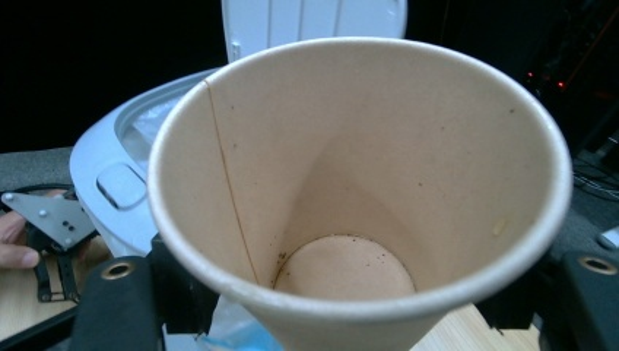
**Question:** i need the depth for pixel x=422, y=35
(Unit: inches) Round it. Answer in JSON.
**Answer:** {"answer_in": 53}

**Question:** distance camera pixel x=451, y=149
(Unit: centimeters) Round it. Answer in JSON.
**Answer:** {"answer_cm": 9}

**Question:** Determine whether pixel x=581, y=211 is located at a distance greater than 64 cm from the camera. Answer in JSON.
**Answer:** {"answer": true}

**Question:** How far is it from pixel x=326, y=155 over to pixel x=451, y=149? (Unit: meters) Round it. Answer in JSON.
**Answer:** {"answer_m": 0.05}

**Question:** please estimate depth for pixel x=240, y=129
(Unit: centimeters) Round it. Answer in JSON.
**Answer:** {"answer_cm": 10}

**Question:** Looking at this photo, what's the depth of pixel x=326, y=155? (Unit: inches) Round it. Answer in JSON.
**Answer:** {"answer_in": 5}

